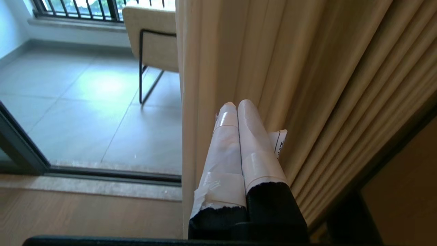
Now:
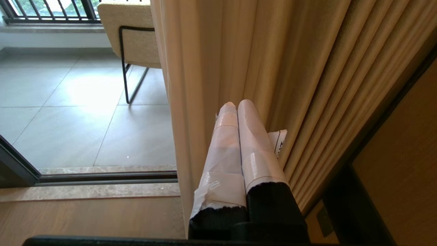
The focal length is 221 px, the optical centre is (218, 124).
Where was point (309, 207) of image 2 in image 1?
[313, 227]
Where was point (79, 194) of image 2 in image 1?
[85, 189]
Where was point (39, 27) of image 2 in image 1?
[65, 23]
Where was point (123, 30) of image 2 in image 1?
[144, 33]
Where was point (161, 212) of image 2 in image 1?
[162, 216]
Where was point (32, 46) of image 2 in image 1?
[56, 39]
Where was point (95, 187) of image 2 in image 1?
[101, 183]
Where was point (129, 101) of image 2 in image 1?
[142, 102]
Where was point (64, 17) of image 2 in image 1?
[89, 14]
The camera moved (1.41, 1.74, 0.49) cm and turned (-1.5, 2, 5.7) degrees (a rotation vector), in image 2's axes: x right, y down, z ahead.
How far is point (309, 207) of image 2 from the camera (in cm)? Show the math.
Same point in image 1: (313, 227)
Lens distortion: small
Corrected for the turn = (313, 227) rotated by (1.5, -2, -5.7) degrees = (312, 209)
Disparity in x = 312 − 309 = 3 px, too small to triangulate
Depth by eye ≈ 100.9 cm
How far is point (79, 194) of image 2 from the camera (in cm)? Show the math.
Same point in image 1: (85, 189)
Lens distortion: small
Corrected for the turn = (85, 189) rotated by (1.5, -2, -5.7) degrees = (82, 197)
Disparity in x = 82 − 79 = 3 px, too small to triangulate
Depth by eye ≈ 119.2 cm
